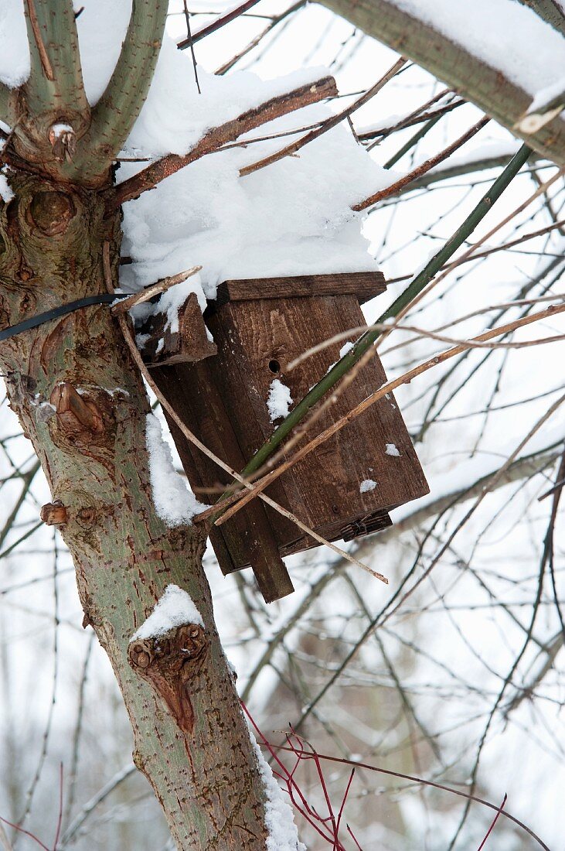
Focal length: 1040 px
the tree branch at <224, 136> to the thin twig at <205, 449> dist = 0.284 m
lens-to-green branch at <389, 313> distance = 0.935 m
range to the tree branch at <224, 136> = 0.942 m
